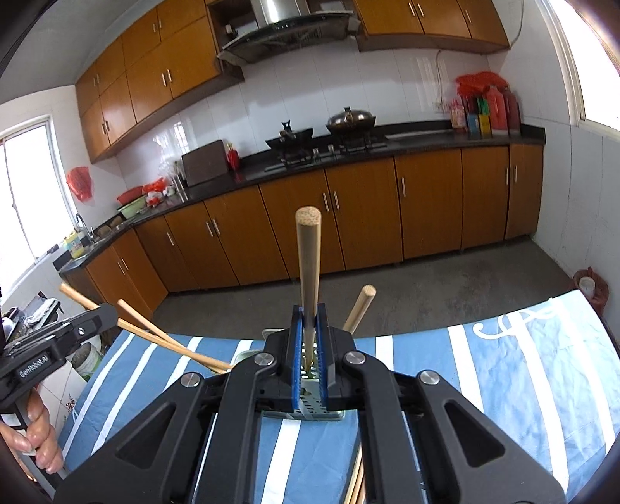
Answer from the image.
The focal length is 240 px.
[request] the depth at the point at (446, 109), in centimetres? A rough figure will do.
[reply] around 134cm
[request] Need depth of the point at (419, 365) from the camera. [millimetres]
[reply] around 306mm
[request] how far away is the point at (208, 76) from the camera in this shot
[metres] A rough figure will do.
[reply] around 1.09m
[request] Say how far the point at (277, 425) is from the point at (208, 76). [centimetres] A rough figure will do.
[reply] around 167cm
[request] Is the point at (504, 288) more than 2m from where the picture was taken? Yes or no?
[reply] no
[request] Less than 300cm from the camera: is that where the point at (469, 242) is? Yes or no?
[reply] yes
